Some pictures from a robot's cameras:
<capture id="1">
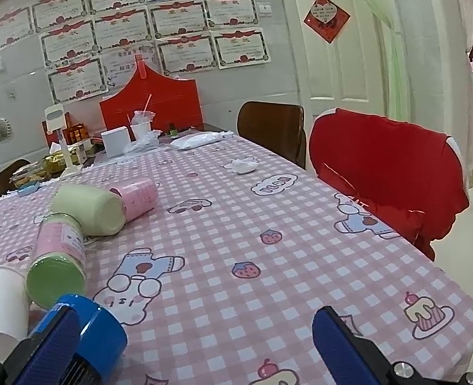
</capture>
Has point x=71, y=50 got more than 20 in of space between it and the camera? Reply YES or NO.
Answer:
YES
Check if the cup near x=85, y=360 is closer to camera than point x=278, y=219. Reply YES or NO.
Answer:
YES
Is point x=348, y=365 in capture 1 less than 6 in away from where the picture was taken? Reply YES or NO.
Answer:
YES
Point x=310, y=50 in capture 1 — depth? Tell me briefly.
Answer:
Its depth is about 86.5 in.
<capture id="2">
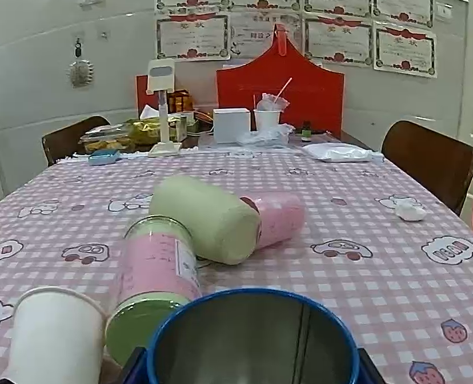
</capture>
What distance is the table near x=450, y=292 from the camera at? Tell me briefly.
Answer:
About 11.9 in.
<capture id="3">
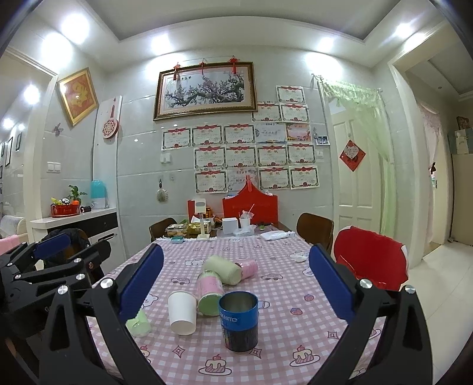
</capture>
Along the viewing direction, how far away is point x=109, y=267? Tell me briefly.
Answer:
Somewhere near 50.1 in.
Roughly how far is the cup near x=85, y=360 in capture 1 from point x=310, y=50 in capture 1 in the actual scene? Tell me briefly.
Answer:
Approximately 100.1 in.
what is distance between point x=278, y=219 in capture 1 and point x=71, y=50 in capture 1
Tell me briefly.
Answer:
~51.5 in
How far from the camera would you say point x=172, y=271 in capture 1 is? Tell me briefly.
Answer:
The camera is 11.9 in from point x=172, y=271 in capture 1.
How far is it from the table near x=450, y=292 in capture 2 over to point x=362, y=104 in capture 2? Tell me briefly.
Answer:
About 44.8 in apart.
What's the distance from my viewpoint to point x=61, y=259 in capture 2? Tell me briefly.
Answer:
Approximately 14.9 in.
